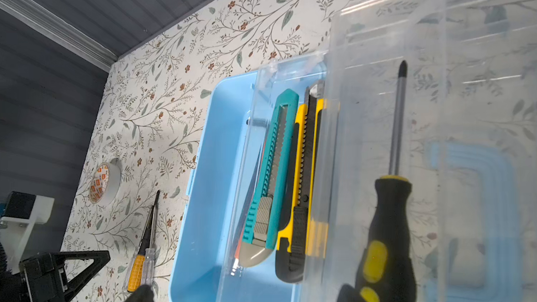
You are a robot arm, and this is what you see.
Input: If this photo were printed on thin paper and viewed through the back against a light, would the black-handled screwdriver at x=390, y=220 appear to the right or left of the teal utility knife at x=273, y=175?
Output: left
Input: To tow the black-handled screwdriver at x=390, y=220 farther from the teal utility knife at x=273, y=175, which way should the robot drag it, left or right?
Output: right
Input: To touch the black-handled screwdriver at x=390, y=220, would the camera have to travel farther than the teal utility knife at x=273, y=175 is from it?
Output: no
